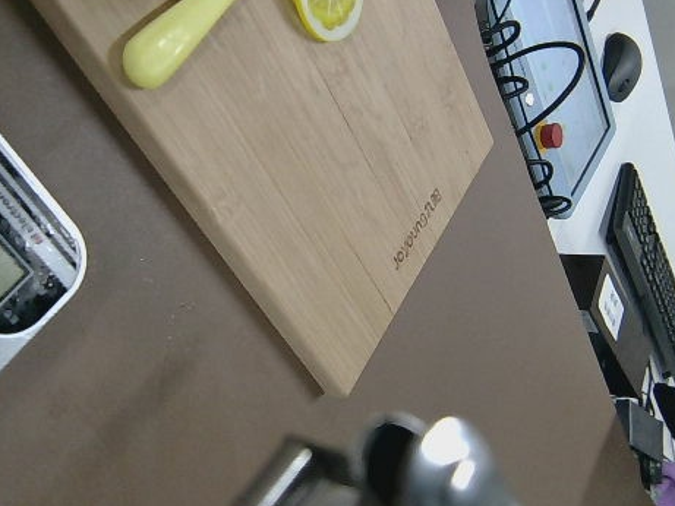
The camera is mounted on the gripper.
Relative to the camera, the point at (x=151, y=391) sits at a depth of 31.0 cm.
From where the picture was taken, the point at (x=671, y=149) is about 129.1 cm away.
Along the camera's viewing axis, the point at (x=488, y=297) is 55.2 cm out.
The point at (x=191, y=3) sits 29.0 cm from the camera.
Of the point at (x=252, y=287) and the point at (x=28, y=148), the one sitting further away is the point at (x=252, y=287).
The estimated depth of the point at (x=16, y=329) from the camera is 24.0 cm.
